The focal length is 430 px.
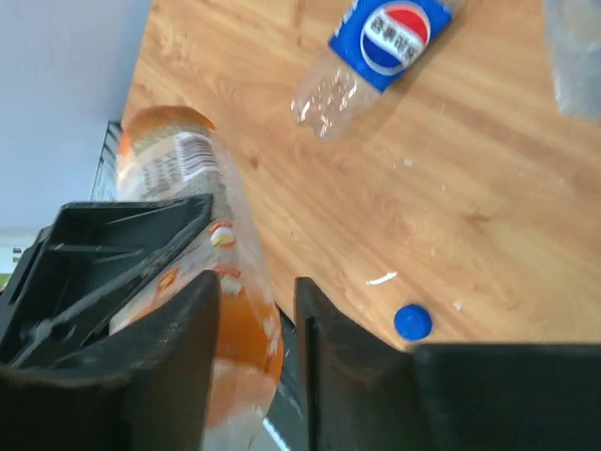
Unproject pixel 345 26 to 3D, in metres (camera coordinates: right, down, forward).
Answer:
(0.037, -0.164, 0.359)

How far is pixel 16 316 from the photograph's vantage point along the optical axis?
16.9 cm

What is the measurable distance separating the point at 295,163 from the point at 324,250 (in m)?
0.10

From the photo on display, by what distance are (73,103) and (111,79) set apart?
2.95 inches

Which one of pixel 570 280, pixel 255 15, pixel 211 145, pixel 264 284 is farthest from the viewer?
pixel 255 15

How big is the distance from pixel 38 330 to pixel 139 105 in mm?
592

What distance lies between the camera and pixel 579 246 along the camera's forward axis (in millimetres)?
297

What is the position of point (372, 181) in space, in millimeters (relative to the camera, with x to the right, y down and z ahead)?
(66, -41, 402)

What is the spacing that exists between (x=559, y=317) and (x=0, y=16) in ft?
2.40

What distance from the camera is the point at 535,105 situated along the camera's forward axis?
312 millimetres

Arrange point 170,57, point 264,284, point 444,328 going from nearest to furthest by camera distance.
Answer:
point 264,284
point 444,328
point 170,57

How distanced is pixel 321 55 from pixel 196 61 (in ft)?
0.87

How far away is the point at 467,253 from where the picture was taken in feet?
1.14

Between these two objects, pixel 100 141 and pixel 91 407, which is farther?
pixel 100 141

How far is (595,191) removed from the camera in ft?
0.95

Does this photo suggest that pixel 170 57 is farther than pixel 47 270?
Yes

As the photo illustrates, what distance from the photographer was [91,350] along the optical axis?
0.08m

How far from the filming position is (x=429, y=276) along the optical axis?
1.208ft

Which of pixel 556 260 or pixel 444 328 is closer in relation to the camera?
pixel 556 260

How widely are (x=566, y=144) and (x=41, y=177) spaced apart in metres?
0.77

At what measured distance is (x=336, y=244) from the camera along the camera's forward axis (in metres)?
0.43

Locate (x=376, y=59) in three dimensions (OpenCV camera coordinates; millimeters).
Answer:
(61, -133, 350)

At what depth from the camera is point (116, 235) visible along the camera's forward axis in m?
0.19
